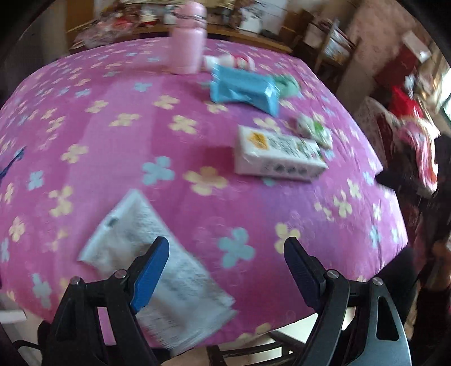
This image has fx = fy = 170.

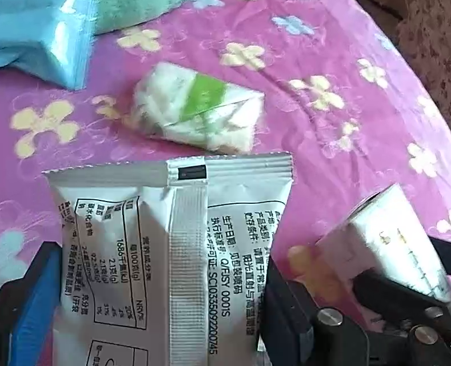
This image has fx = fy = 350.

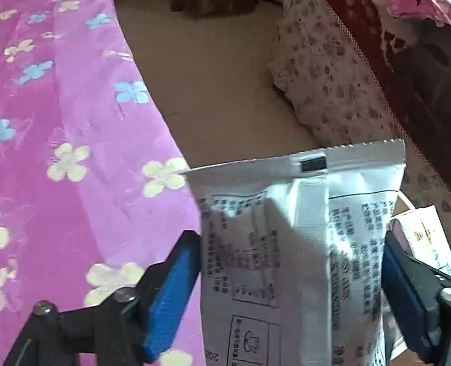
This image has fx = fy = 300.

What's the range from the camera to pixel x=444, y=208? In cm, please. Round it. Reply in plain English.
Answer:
Somewhere near 50 centimeters.
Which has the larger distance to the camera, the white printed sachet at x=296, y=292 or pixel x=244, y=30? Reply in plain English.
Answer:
The more distant is pixel x=244, y=30.
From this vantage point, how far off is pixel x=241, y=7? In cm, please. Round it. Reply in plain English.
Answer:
That's 128 centimeters.
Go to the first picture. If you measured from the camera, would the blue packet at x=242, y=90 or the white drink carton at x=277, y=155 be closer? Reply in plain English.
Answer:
The white drink carton, it seems.
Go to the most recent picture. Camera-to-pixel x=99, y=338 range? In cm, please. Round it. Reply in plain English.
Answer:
Somewhere near 6 centimeters.
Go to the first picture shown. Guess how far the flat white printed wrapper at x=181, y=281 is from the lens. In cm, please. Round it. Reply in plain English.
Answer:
12 centimeters or so.
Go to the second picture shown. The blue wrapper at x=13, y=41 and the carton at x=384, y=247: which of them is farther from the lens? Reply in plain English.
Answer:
the blue wrapper
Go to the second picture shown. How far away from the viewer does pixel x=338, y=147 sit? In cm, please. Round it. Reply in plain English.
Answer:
Maybe 26 centimeters.
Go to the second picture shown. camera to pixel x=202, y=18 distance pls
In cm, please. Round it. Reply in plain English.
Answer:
I'd say 30 centimeters.
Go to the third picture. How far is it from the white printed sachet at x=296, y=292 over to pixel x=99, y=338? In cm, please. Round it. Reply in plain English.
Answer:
My estimate is 6 centimeters.
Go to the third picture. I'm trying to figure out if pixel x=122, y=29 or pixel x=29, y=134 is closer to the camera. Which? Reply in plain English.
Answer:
It looks like pixel x=29, y=134 is nearer.
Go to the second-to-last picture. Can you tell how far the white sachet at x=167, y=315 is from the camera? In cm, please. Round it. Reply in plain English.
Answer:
9 centimeters or so.
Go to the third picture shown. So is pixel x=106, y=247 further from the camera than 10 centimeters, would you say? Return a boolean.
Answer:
True
